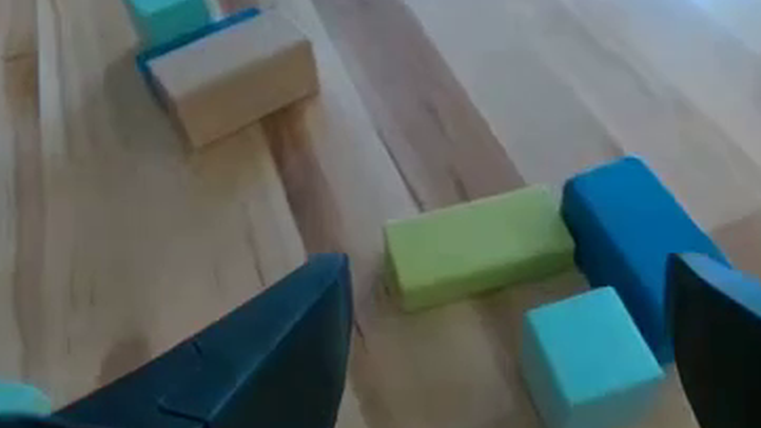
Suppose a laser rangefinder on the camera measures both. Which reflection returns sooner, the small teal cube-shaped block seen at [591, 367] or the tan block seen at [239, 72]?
the small teal cube-shaped block
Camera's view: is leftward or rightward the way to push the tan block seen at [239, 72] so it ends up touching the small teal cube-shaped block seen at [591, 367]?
rightward
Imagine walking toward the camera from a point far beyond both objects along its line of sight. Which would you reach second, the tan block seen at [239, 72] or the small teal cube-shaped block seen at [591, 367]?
the small teal cube-shaped block
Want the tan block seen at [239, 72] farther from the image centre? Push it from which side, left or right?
right
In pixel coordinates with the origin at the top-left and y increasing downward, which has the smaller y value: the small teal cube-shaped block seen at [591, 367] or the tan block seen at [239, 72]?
the tan block
